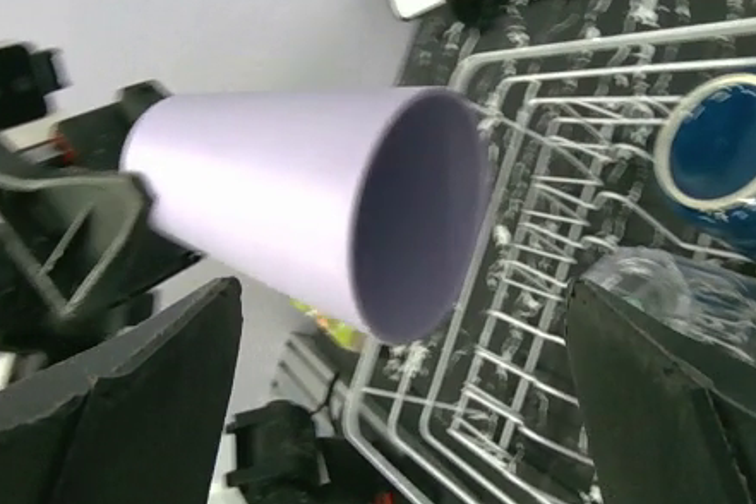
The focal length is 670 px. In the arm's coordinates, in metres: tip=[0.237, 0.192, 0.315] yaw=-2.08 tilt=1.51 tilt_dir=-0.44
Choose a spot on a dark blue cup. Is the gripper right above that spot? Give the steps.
Dark blue cup: pixel (743, 153)
Spot straight below the gripper: right of the picture
Gap right in the picture ≈ 0.003 m
Gap up in the picture ≈ 0.128 m
Picture right, in the arm's axes = (cos(yaw), sin(yaw)) = (cos(-2.08), sin(-2.08)) = (-0.487, -0.873)
Picture up, in the arm's axes = (-sin(yaw), cos(yaw)) = (0.873, -0.487)
Move = gap right × picture right + gap up × picture up = 0.003 × (-0.487, -0.873) + 0.128 × (0.873, -0.487) = (0.110, -0.065) m
New position = tip + move = (0.237, 0.192) + (0.110, -0.065) = (0.347, 0.127) m
Length of the move = √(0.110² + (-0.065)²) = 0.128 m
Lined up (within 0.02 m)? 0.128 ≥ 0.02, so no
